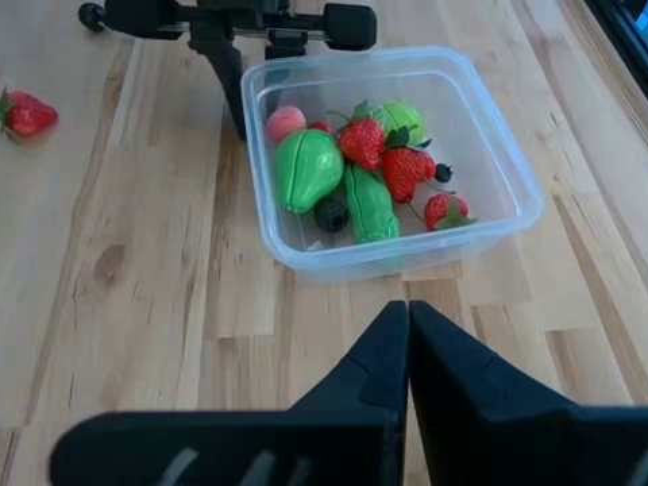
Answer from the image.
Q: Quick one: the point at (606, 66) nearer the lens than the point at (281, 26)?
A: no
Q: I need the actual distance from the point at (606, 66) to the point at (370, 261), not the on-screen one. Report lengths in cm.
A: 36.5 cm
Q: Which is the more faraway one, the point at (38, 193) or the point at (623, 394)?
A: the point at (38, 193)
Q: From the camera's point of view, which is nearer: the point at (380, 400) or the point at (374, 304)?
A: the point at (380, 400)
